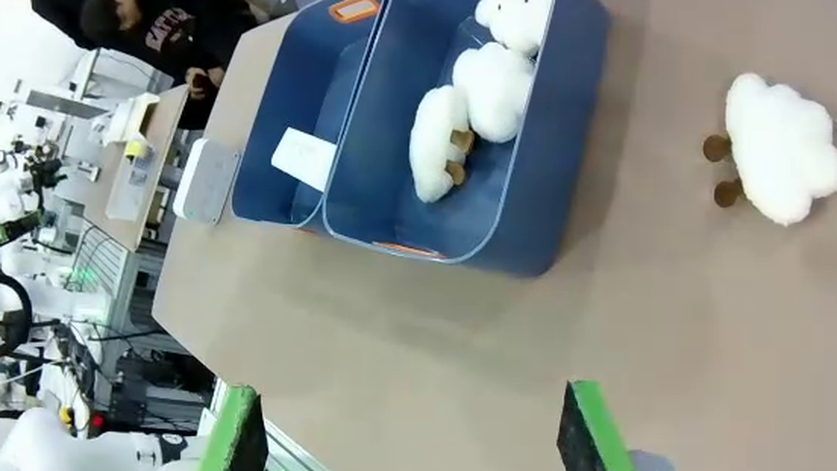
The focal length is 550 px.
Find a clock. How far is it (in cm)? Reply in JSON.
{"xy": [302, 156], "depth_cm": 55.9}
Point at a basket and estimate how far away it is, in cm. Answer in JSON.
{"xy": [269, 114], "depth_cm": 65.4}
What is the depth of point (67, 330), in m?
1.886
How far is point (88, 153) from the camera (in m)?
2.970
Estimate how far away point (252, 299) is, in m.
0.736
